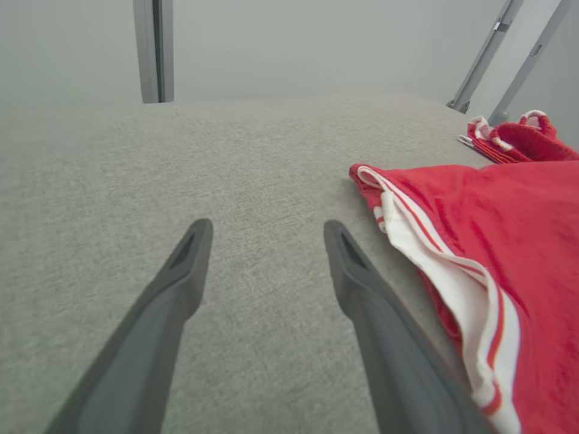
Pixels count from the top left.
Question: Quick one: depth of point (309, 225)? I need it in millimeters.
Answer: 177 mm.

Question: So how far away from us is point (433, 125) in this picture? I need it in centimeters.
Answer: 35.7 cm.

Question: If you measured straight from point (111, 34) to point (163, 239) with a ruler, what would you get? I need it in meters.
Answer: 0.493 m.

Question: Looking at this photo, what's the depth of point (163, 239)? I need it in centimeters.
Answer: 14.9 cm.

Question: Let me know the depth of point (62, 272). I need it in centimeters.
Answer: 12.5 cm.

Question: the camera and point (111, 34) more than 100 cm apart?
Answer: No.

